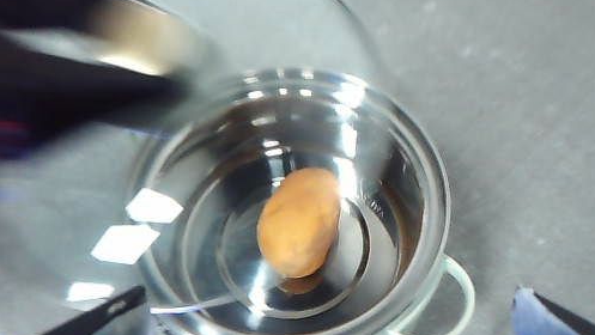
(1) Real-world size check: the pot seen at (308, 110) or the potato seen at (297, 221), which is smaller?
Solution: the potato
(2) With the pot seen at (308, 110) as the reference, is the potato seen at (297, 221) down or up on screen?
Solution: down
